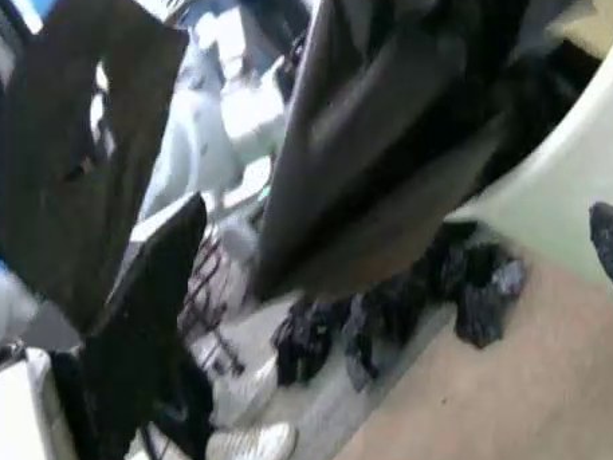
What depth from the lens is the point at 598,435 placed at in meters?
0.56

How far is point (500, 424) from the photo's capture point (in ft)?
2.21

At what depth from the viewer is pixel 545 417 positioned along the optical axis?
0.63m

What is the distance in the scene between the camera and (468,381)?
0.77 m

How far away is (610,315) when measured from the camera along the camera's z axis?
64.7 cm

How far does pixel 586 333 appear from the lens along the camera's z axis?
659mm

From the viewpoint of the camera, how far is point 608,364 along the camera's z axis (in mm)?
608

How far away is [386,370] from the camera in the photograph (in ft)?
3.10

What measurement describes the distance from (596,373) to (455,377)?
24.4 cm

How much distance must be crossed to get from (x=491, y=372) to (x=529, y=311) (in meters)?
0.11

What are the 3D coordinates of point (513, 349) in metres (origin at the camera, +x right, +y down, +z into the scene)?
(0.364, 0.158, 0.742)

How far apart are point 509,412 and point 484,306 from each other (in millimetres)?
158

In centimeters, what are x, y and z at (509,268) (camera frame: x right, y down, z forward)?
(38.2, 5.5, 78.9)

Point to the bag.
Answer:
[376,130]
